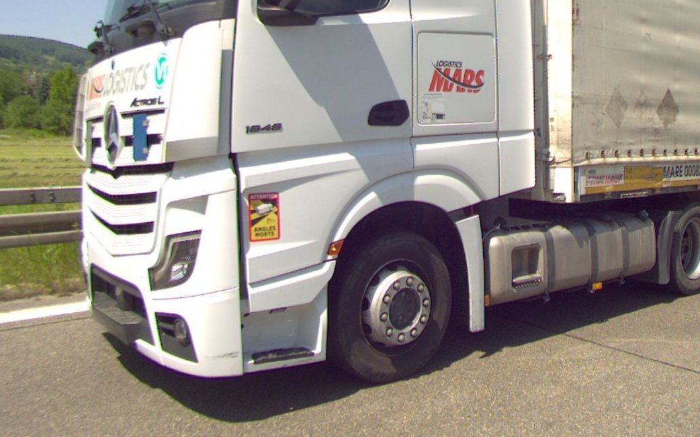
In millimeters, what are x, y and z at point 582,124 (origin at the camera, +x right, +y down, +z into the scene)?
(1794, -692, 4973)

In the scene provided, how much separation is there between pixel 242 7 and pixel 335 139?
2.88 ft

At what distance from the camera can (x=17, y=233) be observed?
689cm

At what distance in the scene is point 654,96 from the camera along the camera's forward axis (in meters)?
5.58

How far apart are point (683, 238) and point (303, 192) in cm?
407

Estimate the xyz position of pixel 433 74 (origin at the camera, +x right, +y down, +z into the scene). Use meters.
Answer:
(0.54, -0.89, 4.23)

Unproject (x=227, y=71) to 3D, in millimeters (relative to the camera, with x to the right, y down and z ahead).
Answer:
(-653, -757, 3588)

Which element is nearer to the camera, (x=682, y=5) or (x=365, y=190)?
(x=365, y=190)

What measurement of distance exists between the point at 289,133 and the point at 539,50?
215 centimetres

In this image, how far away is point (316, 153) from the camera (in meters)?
3.88

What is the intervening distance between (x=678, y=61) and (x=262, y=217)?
4317 mm

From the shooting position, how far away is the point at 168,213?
4.11 meters

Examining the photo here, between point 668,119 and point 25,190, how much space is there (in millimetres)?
6283

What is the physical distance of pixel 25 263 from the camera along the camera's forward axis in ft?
23.5

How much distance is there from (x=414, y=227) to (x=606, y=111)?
71.5 inches

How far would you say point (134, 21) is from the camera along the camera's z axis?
15.5 ft

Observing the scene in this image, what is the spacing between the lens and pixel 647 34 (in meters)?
5.45

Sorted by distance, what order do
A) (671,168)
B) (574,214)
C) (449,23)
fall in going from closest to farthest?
1. (449,23)
2. (574,214)
3. (671,168)

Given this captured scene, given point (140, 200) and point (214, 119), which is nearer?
point (214, 119)

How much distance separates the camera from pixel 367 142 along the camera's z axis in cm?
404

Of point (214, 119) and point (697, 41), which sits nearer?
point (214, 119)

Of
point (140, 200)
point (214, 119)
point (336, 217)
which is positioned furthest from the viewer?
point (140, 200)

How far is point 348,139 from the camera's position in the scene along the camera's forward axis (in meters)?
3.95
